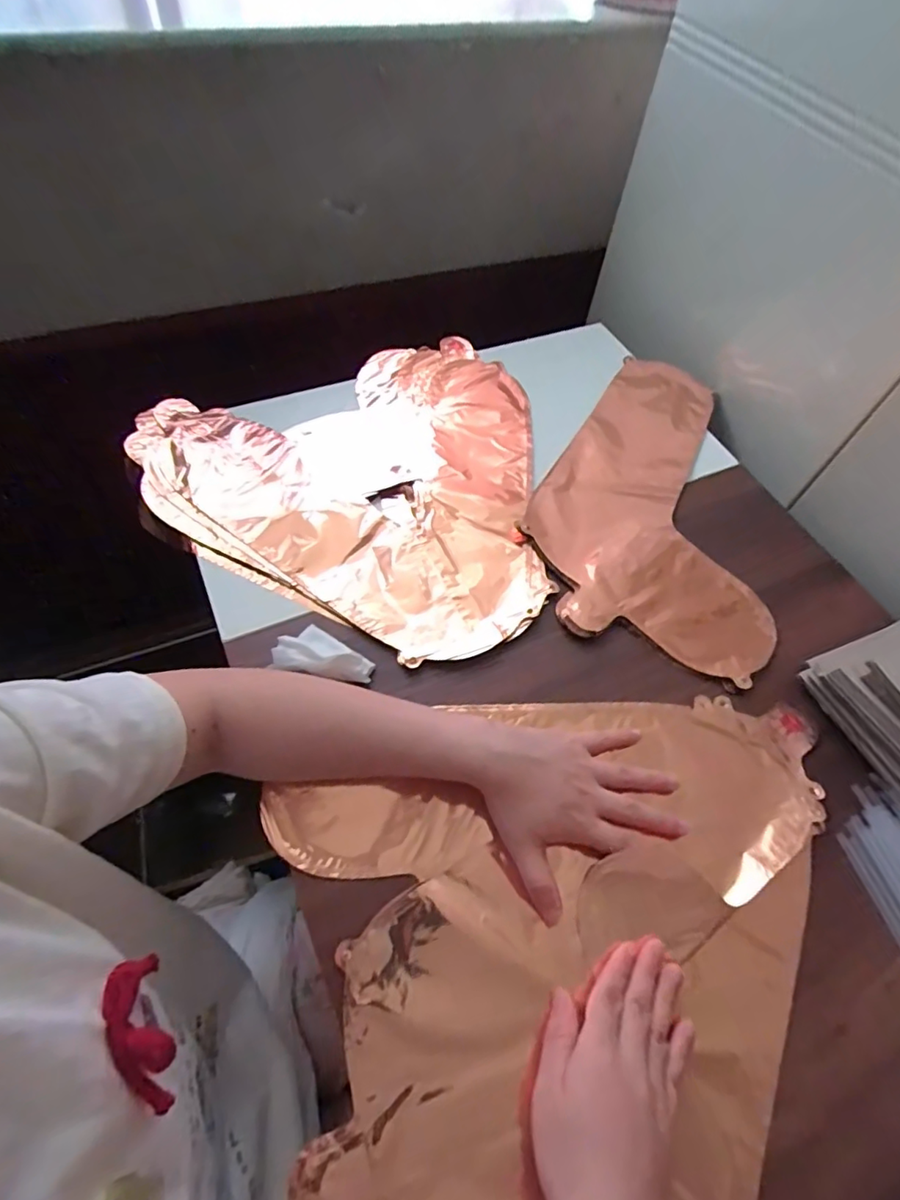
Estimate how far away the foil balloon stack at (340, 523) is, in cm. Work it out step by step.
Opposite edges: (125, 455), (532, 455)
True span ≈ 40.5 cm
Span in pixels = 532 - 125 = 407 px
Focal length ≈ 560 px
Distance from the camera = focal length * true span / span in pixels = 560 * 40.5 / 407 = 55.7 cm
